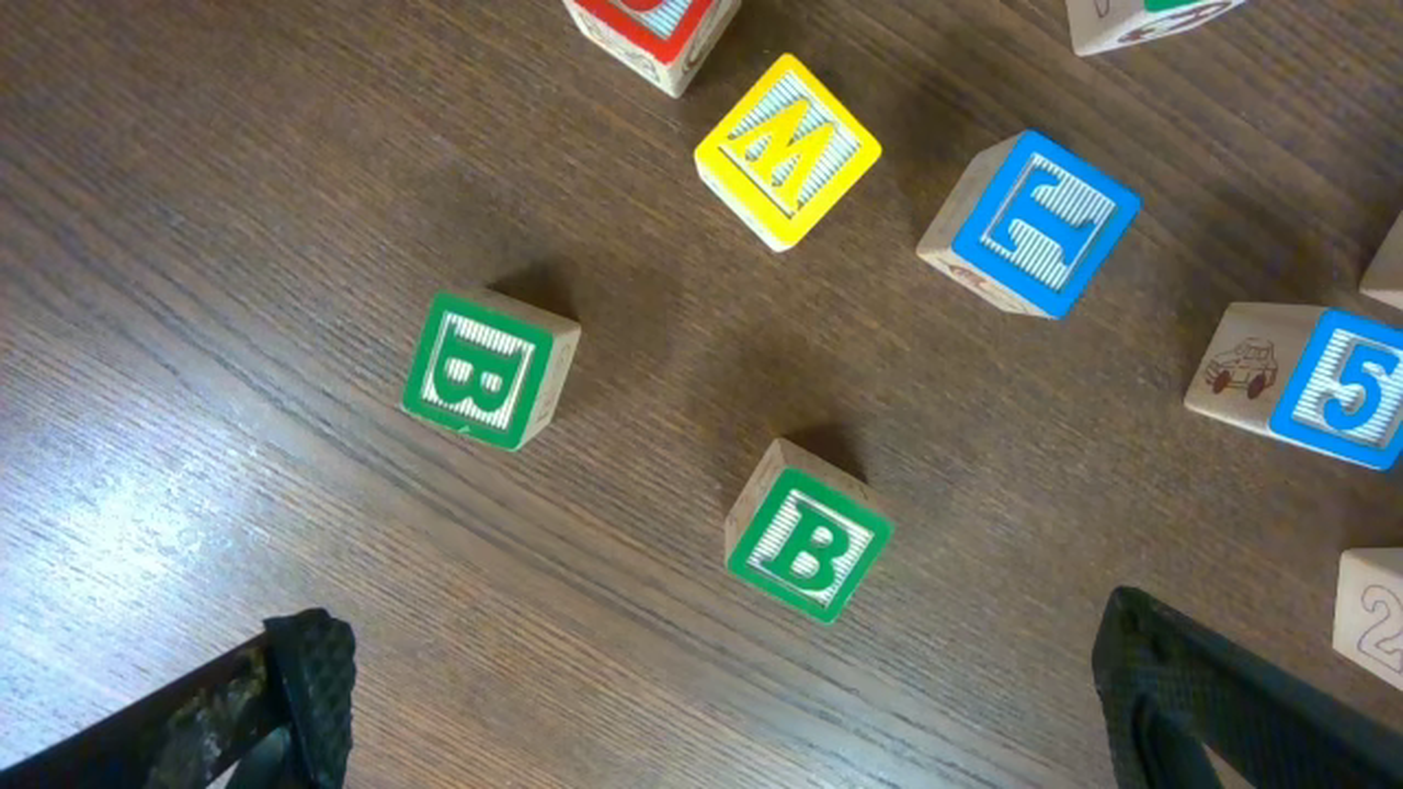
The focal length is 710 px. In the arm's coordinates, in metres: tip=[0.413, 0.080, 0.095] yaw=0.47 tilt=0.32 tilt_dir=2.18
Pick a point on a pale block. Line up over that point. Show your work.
Pale block: pixel (1371, 568)
Spot straight below the gripper: (715, 467)
Offset right in the image: about 0.172 m
Offset up in the image: about -0.023 m
Image right, in the arm's axes = (cos(yaw), sin(yaw)) = (cos(0.47), sin(0.47)) = (0.892, 0.453)
Image up, in the arm's axes = (-sin(yaw), cos(yaw)) = (-0.453, 0.892)
Move = offset right * image right + offset up * image up = 0.172 * (0.892, 0.453) + (-0.023) * (-0.453, 0.892) = (0.164, 0.057) m
Target = tip + move = (0.413, 0.080) + (0.164, 0.057) = (0.577, 0.137) m
Length of the move = sqrt(0.164^2 + 0.057^2) = 0.174 m
Lined up already (within 0.02 m)? 0.174 >= 0.02, so no
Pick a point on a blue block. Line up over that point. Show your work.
Blue block: pixel (1338, 415)
Spot straight below the gripper: (715, 467)
Offset right in the image: about 0.139 m
Offset up in the image: about 0.021 m
Image right, in the arm's axes = (cos(yaw), sin(yaw)) = (cos(0.47), sin(0.47)) = (0.892, 0.453)
Image up, in the arm's axes = (-sin(yaw), cos(yaw)) = (-0.453, 0.892)
Move = offset right * image right + offset up * image up = 0.139 * (0.892, 0.453) + 0.021 * (-0.453, 0.892) = (0.114, 0.082) m
Target = tip + move = (0.413, 0.080) + (0.114, 0.082) = (0.527, 0.162) m
Length of the move = sqrt(0.114^2 + 0.082^2) = 0.140 m
Lined up already (within 0.02 m)? 0.140 >= 0.02, so no
